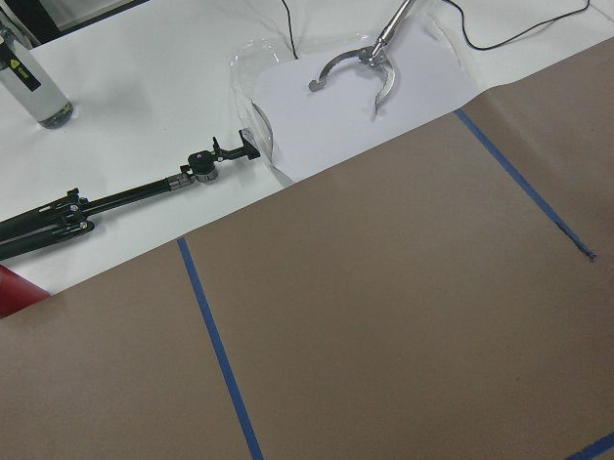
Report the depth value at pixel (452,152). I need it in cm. 57.6 cm
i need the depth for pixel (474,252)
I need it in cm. 50.8 cm
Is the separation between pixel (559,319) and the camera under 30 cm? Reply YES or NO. NO
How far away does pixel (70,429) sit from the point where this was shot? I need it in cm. 47.4 cm
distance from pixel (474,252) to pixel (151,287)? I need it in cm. 37.7 cm
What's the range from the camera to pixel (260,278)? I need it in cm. 52.9 cm
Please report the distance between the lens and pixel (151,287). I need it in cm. 54.3 cm
